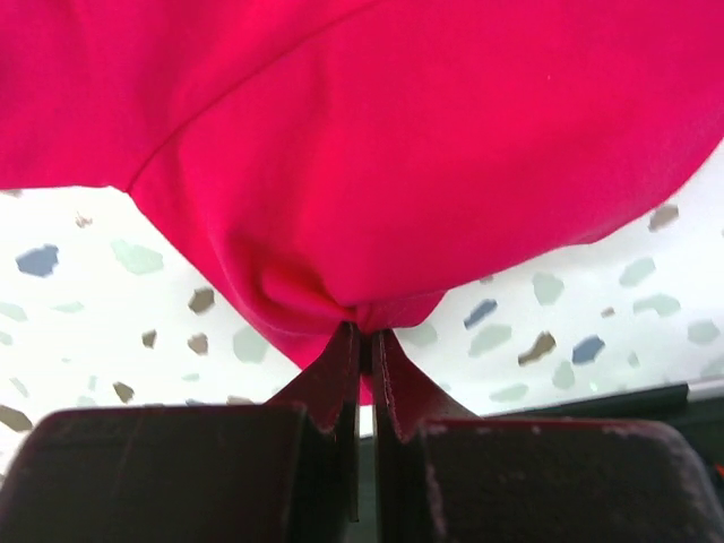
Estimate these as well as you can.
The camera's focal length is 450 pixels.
<question>What's the camera's distance to the surface at 446,146? No need to be exact.</question>
<answer>The depth is 5 inches.</answer>
<question>For the log: distance between the surface at 104,272 and the surface at 598,74? No need to be exact.</question>
<answer>About 7 inches.</answer>
<question>In terms of depth, which comes first from the camera: the surface at 235,184 or the surface at 104,272?</question>
<answer>That would be the surface at 235,184.</answer>
